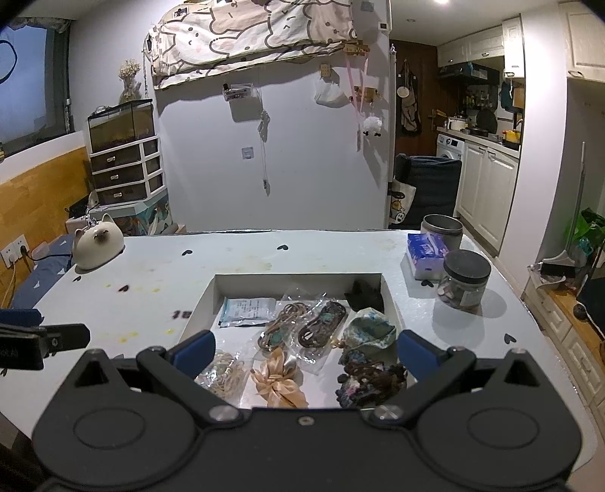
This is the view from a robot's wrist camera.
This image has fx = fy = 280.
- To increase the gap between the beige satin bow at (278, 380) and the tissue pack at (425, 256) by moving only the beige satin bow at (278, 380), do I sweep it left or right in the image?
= left
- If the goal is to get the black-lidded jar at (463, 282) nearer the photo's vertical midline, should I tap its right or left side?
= right
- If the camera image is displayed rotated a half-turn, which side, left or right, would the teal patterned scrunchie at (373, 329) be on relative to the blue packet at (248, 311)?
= left
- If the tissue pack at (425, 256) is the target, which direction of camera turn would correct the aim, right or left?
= right
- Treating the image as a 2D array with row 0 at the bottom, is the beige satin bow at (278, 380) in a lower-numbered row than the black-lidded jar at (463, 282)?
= yes
